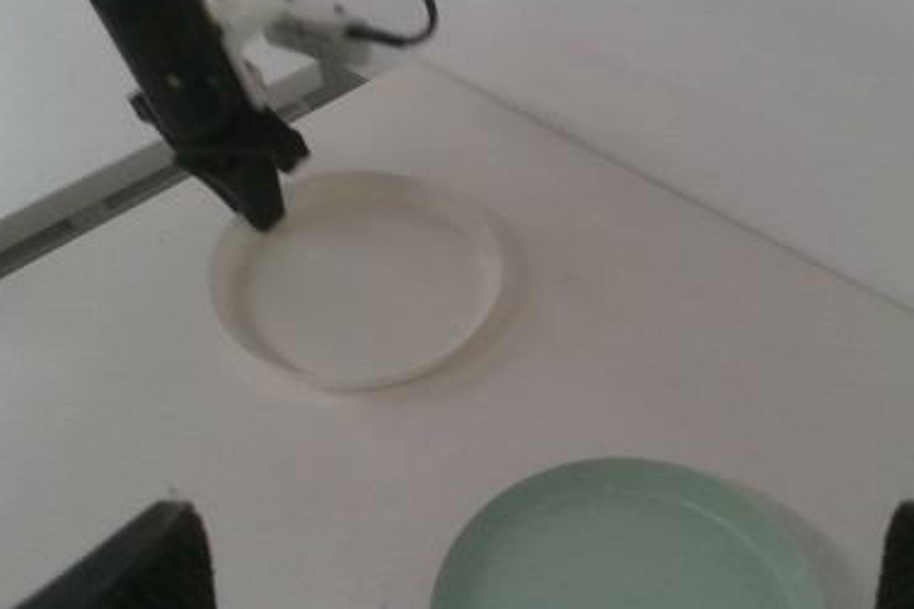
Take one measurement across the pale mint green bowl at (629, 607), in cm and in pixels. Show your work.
Actual span ≈ 18.4 cm
Edge pixels: (434, 594), (820, 594)
Span in pixels = 820 - 434 = 386 px
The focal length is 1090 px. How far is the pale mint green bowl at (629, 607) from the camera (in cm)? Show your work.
Depth = focal length * actual span / span in pixels = 1090 * 18.4 / 386 = 52.0 cm
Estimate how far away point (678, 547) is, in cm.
55.4
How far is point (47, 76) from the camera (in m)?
0.915
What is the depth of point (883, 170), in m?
0.625
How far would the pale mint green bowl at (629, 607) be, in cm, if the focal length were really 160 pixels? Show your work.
Depth = focal length * actual span / span in pixels = 160 * 18.4 / 386 = 7.6 cm
